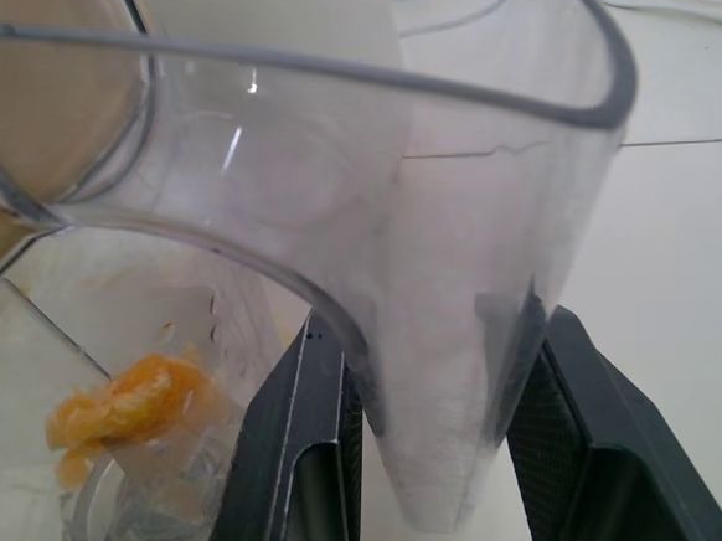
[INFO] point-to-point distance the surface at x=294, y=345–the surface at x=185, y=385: 3.3 inches.
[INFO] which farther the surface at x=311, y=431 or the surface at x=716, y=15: The surface at x=716, y=15.
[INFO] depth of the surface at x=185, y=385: 5.6 inches.
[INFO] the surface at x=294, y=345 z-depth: 2.8 inches.
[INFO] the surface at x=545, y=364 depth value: 2.7 inches.
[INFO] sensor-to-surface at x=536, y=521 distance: 2.8 inches.
